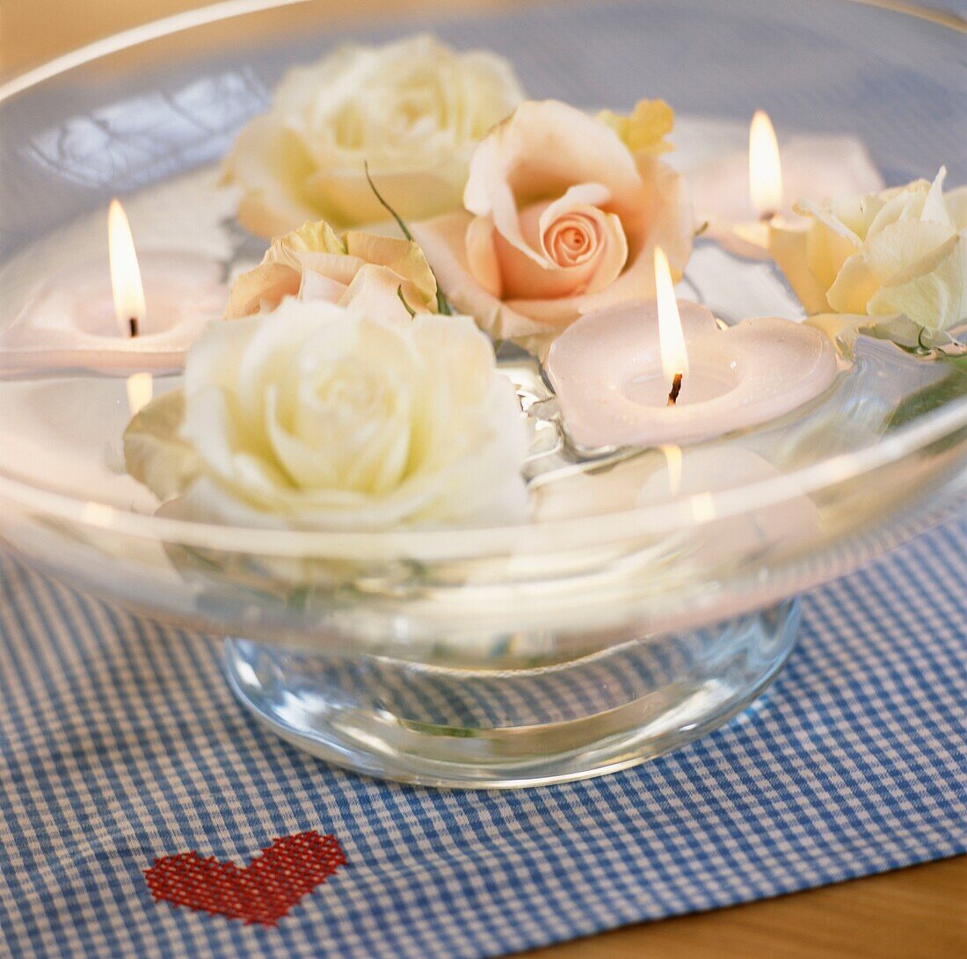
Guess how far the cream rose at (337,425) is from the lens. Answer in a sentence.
The cream rose at (337,425) lies at roughly 36.1cm from the camera.

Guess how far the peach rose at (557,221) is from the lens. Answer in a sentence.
The peach rose at (557,221) lies at roughly 44.4cm from the camera.

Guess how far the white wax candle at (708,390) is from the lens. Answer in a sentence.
The white wax candle at (708,390) lies at roughly 41.9cm from the camera.

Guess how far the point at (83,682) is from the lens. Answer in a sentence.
The point at (83,682) lies at roughly 45.8cm from the camera.

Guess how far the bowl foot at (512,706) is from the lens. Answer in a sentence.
The bowl foot at (512,706) lies at roughly 42.5cm from the camera.

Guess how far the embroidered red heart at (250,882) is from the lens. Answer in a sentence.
The embroidered red heart at (250,882) lies at roughly 40.1cm from the camera.

